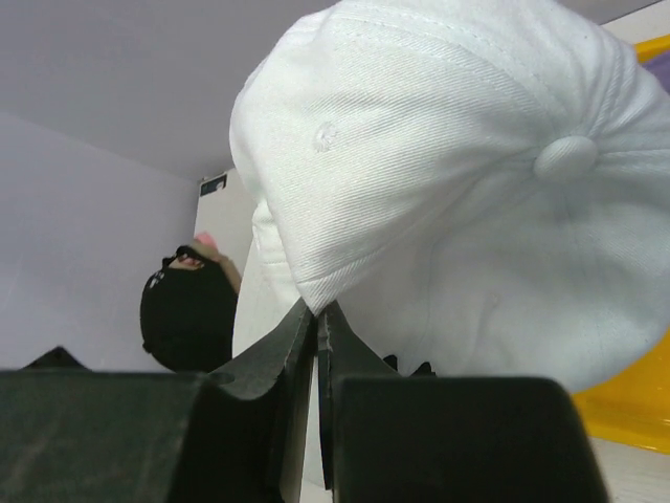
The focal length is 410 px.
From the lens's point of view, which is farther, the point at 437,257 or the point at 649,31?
the point at 649,31

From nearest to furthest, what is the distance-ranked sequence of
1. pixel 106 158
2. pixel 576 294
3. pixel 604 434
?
pixel 576 294
pixel 604 434
pixel 106 158

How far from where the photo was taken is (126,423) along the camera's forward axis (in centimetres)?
3.2

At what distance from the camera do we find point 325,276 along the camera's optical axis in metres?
0.125

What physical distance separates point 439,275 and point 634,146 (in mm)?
80

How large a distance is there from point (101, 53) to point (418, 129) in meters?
0.687

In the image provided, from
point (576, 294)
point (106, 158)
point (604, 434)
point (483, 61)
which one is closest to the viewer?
point (483, 61)

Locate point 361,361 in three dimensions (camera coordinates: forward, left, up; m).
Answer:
(0.086, -0.006, -0.022)

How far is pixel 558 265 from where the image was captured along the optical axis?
6.47 inches

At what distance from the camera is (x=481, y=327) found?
0.581 ft

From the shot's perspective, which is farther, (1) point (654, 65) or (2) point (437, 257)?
(1) point (654, 65)

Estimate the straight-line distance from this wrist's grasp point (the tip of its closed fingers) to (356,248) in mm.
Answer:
34

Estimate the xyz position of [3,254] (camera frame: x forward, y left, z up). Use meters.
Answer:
(0.749, 0.613, 0.007)

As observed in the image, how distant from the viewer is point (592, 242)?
156 millimetres

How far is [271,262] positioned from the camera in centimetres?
16.9

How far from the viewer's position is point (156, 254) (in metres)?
0.970

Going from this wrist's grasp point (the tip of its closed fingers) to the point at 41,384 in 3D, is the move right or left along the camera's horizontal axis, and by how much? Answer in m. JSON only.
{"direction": "left", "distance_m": 0.018}

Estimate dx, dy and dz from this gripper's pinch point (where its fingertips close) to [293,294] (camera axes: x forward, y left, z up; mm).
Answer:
(7, 10, 2)

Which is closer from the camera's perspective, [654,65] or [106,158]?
[654,65]

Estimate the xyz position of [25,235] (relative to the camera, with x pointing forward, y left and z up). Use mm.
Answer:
(778, 594, 43)

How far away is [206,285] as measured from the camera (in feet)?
1.738

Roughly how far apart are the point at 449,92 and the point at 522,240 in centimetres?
7.6

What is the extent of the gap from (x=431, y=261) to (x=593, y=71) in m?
0.083

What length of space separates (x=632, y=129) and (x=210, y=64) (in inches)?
24.96

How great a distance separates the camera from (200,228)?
984 mm

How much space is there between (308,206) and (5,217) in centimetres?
87.6

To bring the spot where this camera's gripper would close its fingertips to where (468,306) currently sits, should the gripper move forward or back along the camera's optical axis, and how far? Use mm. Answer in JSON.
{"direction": "forward", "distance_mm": 26}
